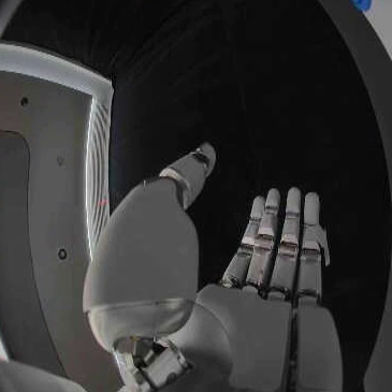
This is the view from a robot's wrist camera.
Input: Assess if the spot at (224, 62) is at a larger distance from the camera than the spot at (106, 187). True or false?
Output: False.
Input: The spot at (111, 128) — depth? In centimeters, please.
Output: Depth: 126.5 cm.
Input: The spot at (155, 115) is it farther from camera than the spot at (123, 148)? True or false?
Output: False.
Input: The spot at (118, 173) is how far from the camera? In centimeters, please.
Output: Approximately 111.7 cm.
